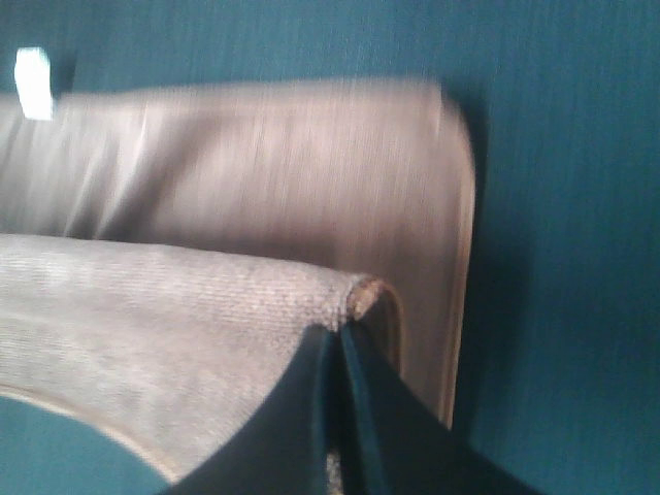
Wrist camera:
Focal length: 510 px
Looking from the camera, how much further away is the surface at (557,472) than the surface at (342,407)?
Something like 65 mm.
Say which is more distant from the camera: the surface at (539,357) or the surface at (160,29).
The surface at (160,29) is more distant.
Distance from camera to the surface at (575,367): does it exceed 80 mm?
yes
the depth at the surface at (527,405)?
172 mm.
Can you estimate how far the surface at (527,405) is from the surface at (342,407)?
roughly 97 mm
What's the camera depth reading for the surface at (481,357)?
About 178 mm.
